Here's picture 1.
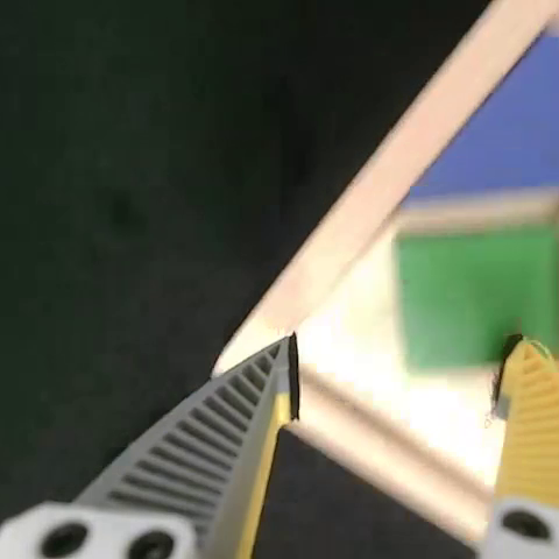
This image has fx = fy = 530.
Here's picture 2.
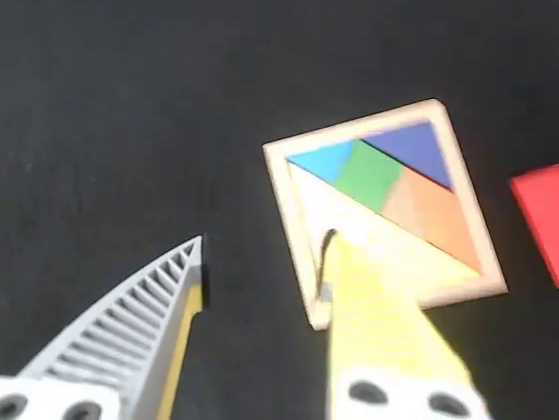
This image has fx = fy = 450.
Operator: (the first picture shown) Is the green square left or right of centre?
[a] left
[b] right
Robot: [b]
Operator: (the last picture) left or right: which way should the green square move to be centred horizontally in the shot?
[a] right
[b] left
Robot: [b]
